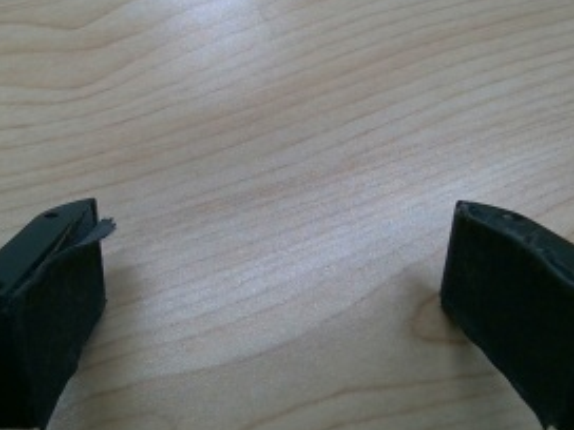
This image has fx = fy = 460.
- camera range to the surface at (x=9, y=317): 57 millimetres
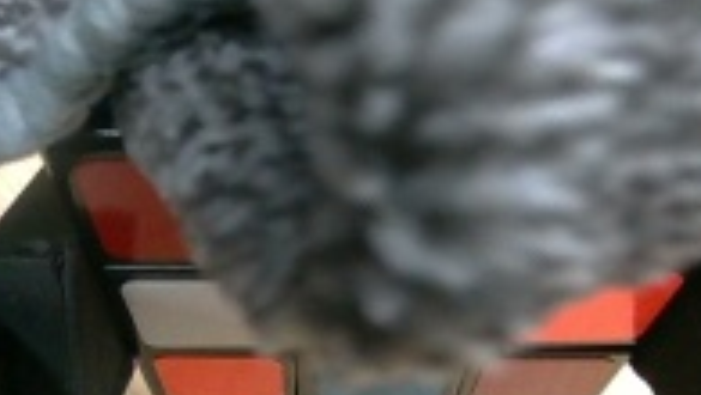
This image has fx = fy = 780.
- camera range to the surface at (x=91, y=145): 64 millimetres
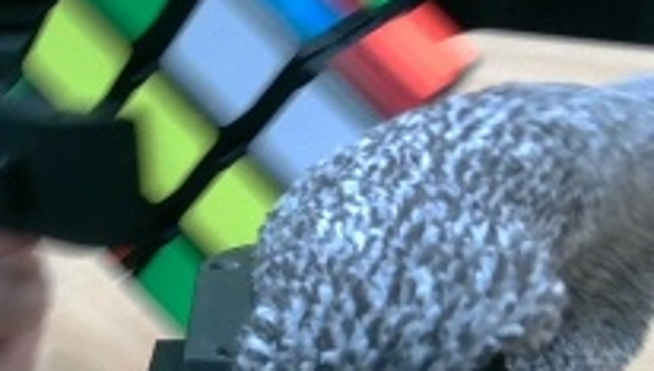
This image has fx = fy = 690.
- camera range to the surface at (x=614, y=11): 1396 millimetres
